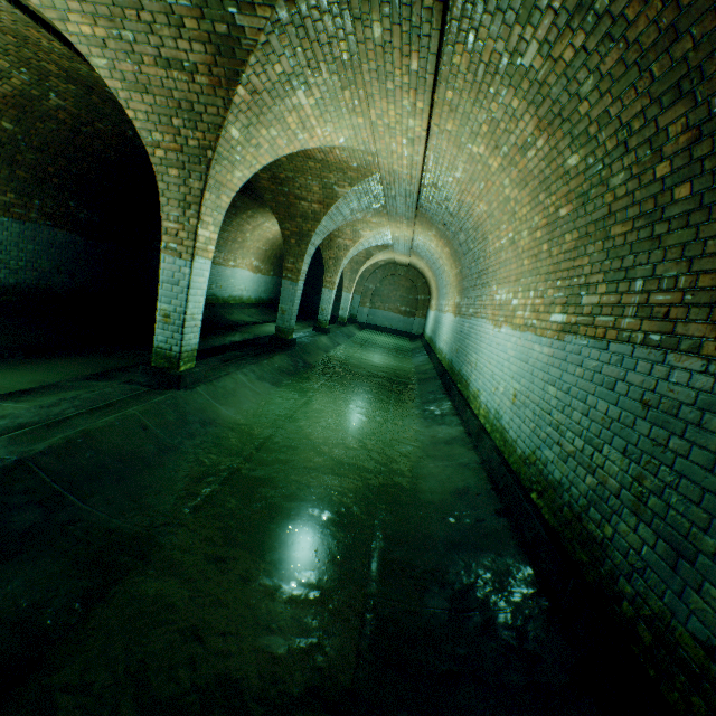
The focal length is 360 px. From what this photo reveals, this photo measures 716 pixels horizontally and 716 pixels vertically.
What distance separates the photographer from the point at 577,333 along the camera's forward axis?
3.34 m

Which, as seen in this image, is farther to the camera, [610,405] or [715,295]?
[610,405]

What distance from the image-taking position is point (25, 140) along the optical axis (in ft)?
22.0

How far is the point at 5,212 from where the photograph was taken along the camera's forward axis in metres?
6.94

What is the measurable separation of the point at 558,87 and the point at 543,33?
43cm

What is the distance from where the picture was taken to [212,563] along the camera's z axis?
286cm

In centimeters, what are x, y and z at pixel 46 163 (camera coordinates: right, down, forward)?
(-633, -394, 727)

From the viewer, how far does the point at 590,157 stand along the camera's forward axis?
306cm

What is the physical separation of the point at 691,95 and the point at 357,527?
409 centimetres

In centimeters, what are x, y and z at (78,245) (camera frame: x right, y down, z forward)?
(-673, -271, 863)

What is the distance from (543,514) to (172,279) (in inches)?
205

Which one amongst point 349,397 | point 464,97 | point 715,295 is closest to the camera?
point 715,295

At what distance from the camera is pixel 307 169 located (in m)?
7.89

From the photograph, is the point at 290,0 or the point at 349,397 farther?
the point at 349,397

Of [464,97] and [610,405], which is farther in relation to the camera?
[464,97]

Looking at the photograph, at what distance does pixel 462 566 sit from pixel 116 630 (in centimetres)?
255

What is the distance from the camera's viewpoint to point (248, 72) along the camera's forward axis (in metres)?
3.76

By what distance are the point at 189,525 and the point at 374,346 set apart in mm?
15123

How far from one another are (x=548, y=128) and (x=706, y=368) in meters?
2.72

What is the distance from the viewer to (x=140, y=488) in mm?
3309

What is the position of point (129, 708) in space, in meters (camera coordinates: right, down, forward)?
(-1.18, 1.81, 1.85)

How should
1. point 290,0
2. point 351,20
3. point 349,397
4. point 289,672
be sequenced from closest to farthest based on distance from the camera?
point 289,672, point 290,0, point 351,20, point 349,397

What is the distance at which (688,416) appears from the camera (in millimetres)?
1962
